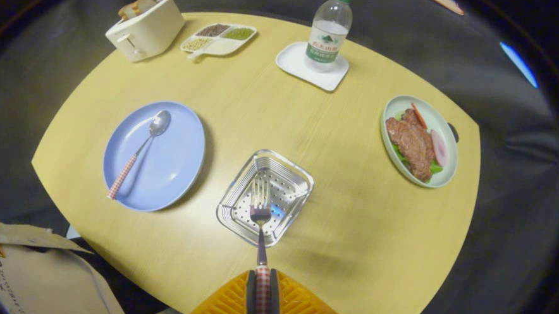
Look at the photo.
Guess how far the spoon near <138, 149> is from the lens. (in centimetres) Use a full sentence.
The z-distance from the camera to the spoon near <138, 149> is 31.2 centimetres.
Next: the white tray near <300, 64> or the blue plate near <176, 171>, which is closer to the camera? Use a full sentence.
Comparing how far the white tray near <300, 64> and the blue plate near <176, 171> are from the camera, the nearer is the blue plate.
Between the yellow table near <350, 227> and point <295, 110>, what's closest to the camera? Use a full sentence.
Of the yellow table near <350, 227> and point <295, 110>, the shallower in depth is the yellow table near <350, 227>.
